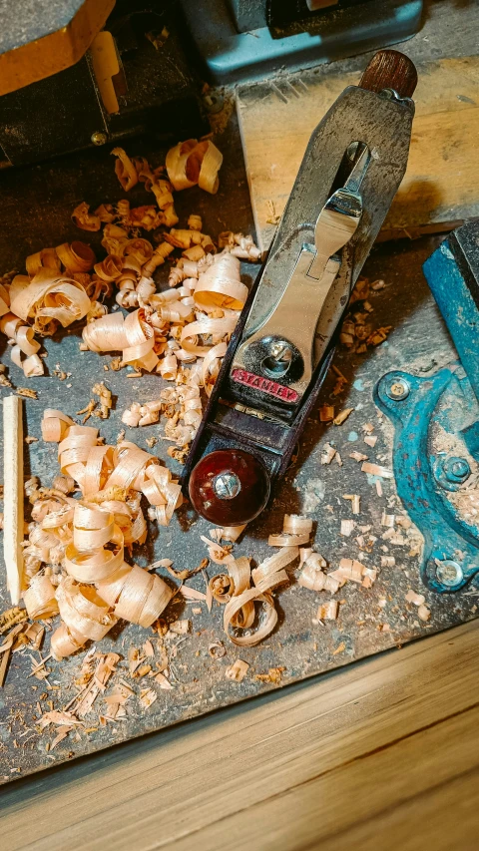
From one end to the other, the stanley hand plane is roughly 0.219 m.
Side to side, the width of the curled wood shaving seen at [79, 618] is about 0.025 m.
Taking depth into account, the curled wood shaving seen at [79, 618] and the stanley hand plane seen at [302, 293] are 0.181 m apart.
